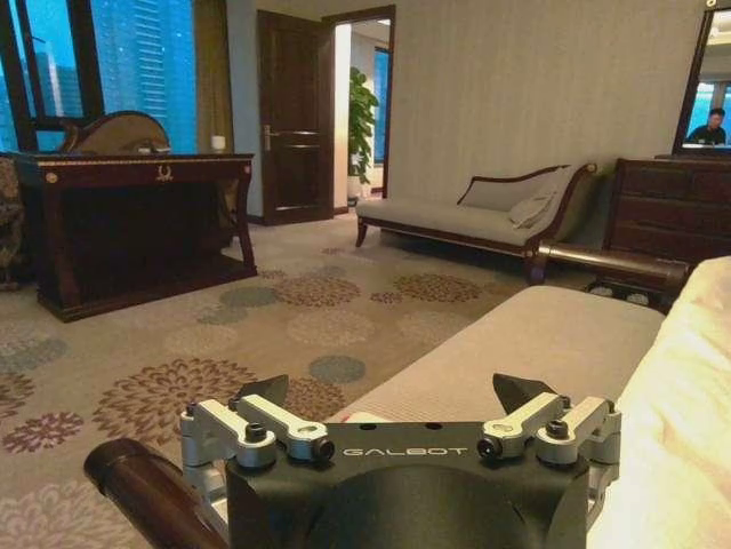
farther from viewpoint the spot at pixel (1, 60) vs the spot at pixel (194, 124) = the spot at pixel (194, 124)
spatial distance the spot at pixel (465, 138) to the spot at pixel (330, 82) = 1.55 m
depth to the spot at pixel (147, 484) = 0.48 m
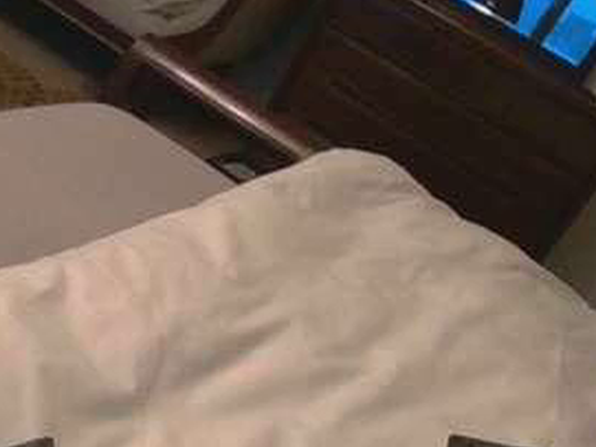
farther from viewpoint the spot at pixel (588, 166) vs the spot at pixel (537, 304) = the spot at pixel (588, 166)
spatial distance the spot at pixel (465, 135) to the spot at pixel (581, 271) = 0.85 m
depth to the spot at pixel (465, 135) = 3.08 m
